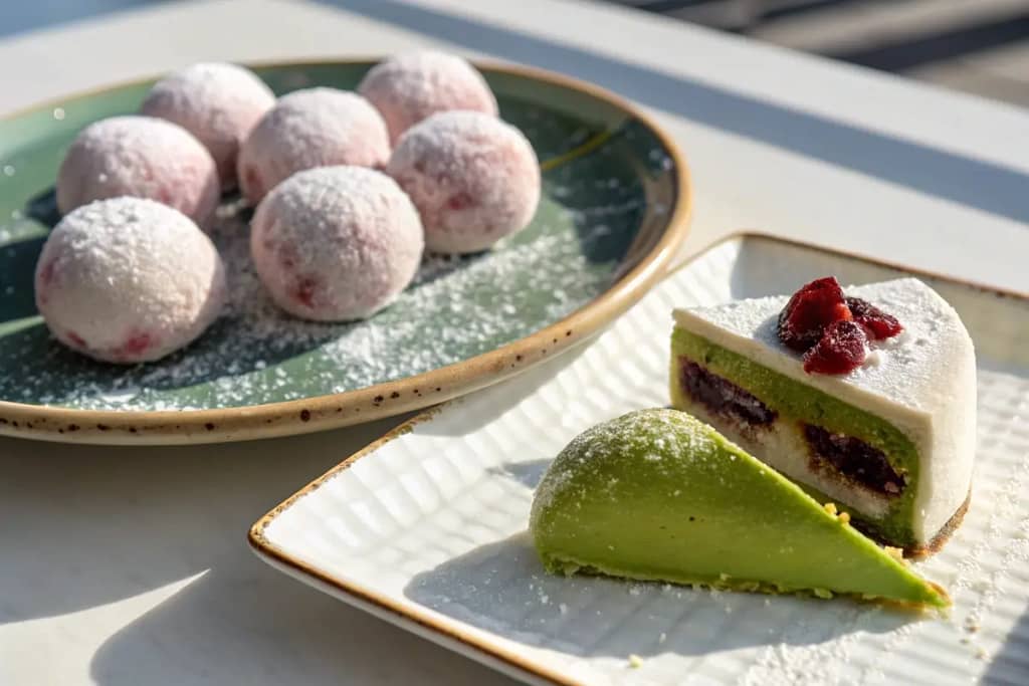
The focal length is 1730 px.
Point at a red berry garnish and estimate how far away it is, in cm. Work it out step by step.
Location: (812, 313)
Edge pixels: (783, 344), (839, 282)
Size in pixels = sqrt((839 - 783)^2 + (344 - 282)^2) = 84 px
Physical size ≈ 1.9 cm
Distance from the camera = focal length * physical size / size in pixels = 1730 * 1.9 / 84 = 39.1 cm
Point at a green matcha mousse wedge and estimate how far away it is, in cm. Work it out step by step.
Location: (702, 517)
Edge pixels: (546, 477), (944, 592)
Size in pixels = sqrt((944 - 546)^2 + (592 - 477)^2) = 414 px
Physical size ≈ 8.5 cm
Distance from the camera = focal length * physical size / size in pixels = 1730 * 8.5 / 414 = 35.5 cm
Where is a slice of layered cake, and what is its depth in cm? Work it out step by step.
Location: (844, 398)
Edge pixels: (675, 311), (972, 466)
Size in pixels = sqrt((972 - 675)^2 + (466 - 311)^2) = 335 px
Physical size ≈ 7.5 cm
Distance from the camera = focal length * physical size / size in pixels = 1730 * 7.5 / 335 = 38.7 cm
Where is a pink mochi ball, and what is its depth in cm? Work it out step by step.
Location: (128, 280)
Edge pixels: (35, 280), (224, 282)
Size in pixels = sqrt((224 - 35)^2 + (282 - 280)^2) = 189 px
Physical size ≈ 4.6 cm
Distance from the camera = focal length * physical size / size in pixels = 1730 * 4.6 / 189 = 42.1 cm
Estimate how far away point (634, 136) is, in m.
0.524
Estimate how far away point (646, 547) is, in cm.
35.4
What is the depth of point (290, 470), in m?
0.397
